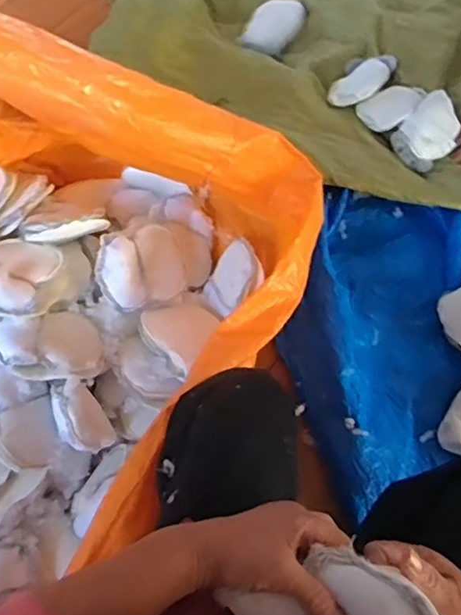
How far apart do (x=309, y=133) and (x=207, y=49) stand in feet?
1.047

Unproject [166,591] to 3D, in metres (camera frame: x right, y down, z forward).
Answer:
(-0.047, 0.209, 0.395)

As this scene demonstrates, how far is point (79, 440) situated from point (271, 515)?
499 mm

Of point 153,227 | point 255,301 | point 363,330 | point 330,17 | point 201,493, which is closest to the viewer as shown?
point 201,493

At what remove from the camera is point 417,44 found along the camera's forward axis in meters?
1.393

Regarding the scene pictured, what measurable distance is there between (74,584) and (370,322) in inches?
33.98

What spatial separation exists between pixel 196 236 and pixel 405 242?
0.453 m

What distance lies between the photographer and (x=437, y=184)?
4.041ft

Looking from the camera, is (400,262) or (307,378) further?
(400,262)

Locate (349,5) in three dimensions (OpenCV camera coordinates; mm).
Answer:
(296, -759, 1491)

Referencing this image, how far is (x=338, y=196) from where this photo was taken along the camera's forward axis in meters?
1.198

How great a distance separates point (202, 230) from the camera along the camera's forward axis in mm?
1084

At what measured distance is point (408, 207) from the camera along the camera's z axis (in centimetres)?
125.0

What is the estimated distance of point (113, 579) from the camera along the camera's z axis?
1.243 ft

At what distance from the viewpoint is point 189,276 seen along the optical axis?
1.052m

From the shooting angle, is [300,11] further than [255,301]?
Yes

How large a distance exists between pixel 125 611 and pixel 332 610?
14.5 centimetres

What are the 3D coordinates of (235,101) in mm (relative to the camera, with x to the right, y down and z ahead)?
(9, -467, 1309)

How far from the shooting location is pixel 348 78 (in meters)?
1.340

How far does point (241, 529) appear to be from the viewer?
41.0 cm

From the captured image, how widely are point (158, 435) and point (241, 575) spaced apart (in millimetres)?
306

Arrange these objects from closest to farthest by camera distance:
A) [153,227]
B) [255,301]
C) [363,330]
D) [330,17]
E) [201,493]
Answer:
[201,493] → [255,301] → [153,227] → [363,330] → [330,17]
